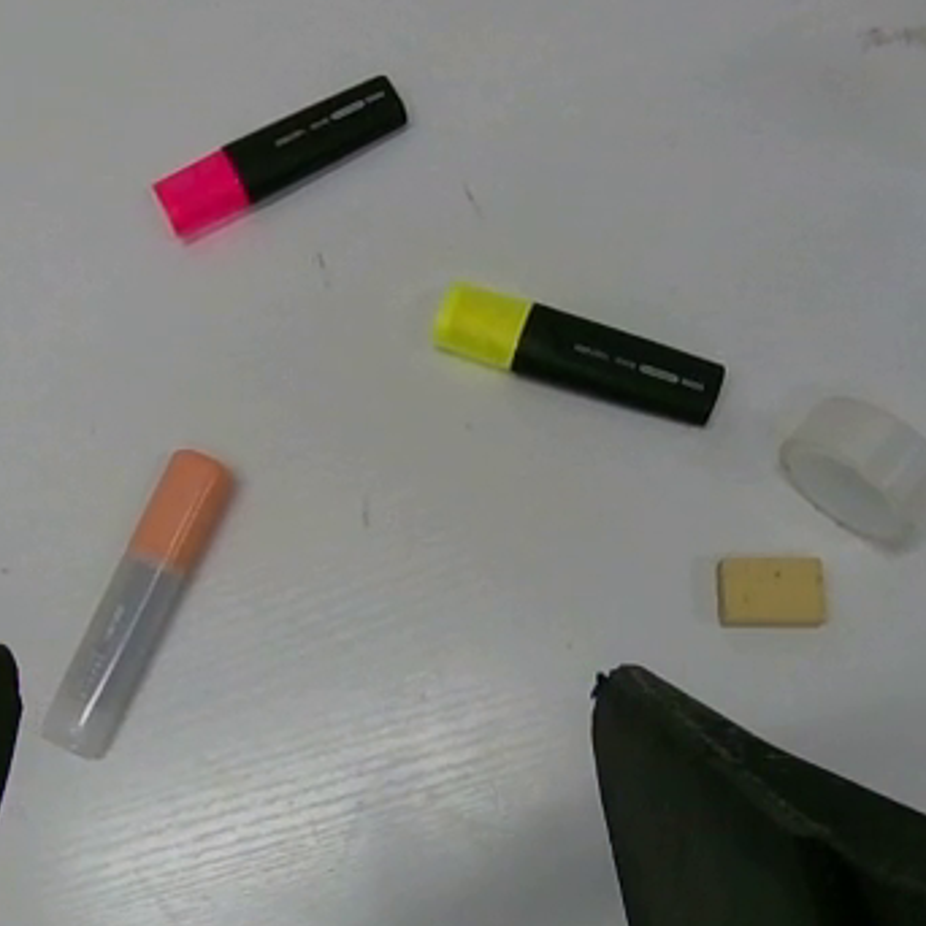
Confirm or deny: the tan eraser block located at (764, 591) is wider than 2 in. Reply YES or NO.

NO

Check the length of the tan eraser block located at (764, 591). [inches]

1.3 in

